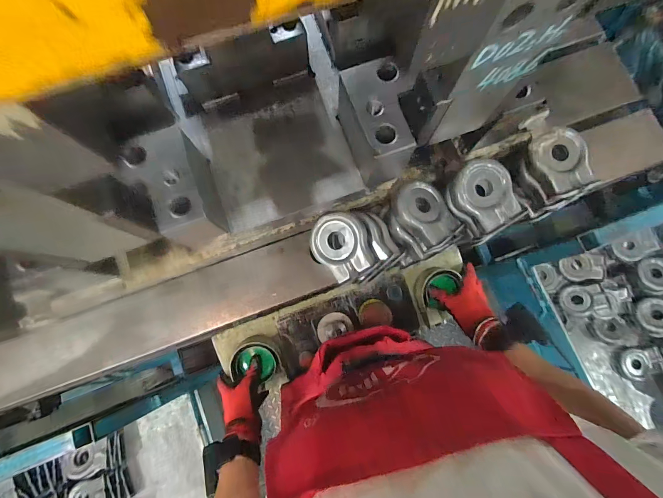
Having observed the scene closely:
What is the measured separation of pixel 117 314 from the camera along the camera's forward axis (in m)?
0.59

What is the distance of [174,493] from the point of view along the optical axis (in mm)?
891

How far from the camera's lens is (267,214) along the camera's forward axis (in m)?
0.50

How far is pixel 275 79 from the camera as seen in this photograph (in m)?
0.52

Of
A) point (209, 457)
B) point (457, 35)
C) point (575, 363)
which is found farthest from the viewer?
point (575, 363)

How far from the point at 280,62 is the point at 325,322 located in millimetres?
447

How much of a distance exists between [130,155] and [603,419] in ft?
2.15

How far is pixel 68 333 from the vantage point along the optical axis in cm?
57.3

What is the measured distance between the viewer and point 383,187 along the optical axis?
0.53 meters

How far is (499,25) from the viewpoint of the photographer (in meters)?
0.25

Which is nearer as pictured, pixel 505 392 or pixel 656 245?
pixel 505 392

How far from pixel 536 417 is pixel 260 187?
17.07 inches

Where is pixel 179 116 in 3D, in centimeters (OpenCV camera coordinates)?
(-24.0, -20.9, 51.2)

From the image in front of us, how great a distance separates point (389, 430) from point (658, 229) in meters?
1.10

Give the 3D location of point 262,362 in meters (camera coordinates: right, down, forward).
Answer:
(-0.128, 0.211, 0.604)

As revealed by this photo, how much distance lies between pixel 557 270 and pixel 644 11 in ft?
3.60

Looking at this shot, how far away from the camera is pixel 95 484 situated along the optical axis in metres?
0.84

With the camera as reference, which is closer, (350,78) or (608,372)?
(350,78)

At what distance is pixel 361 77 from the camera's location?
1.397 ft

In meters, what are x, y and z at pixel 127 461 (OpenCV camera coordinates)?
(-0.566, 0.588, 0.897)

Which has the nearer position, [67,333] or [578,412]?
[578,412]

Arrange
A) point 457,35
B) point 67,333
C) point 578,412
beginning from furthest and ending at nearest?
point 67,333
point 578,412
point 457,35

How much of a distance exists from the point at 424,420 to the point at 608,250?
101.6 cm
